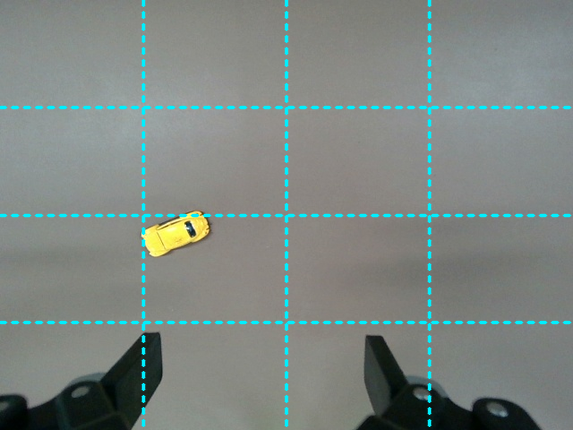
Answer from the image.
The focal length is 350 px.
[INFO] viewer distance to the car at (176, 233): 0.52 m.
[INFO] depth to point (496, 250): 0.55 m.
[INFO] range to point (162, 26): 0.50 m.
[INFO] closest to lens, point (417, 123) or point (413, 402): Point (413, 402).
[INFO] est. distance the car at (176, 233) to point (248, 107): 0.22 m.
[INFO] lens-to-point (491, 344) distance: 0.58 m.
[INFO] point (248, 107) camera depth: 0.52 m.
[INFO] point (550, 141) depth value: 0.52 m.
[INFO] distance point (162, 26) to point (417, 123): 0.40 m.
